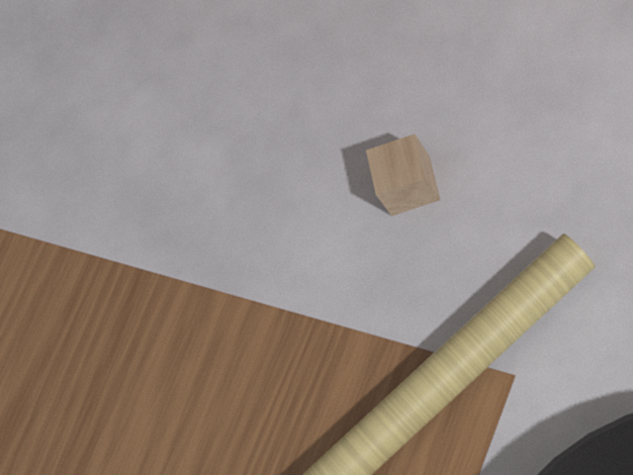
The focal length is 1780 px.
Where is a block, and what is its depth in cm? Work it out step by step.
Location: (403, 174)
Edges: (392, 142), (413, 208)
Apparent size = sqrt((413 - 392)^2 + (208 - 142)^2) = 69 px
Physical size: about 4.0 cm
Depth = focal length * physical size / apparent size = 1780 * 4.0 / 69 = 103.2 cm
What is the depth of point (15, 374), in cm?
106.2
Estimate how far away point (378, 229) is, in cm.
101.7
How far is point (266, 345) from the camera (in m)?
1.011
